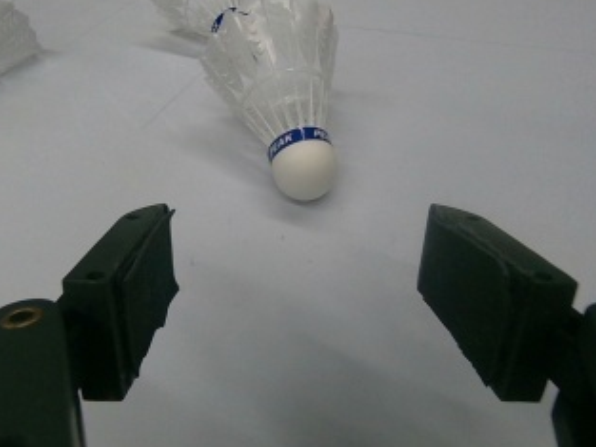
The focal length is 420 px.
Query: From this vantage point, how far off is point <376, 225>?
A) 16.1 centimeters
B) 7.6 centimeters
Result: A
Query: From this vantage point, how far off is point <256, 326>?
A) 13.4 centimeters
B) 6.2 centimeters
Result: A
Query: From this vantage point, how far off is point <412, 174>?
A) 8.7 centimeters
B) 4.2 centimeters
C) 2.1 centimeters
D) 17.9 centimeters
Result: D
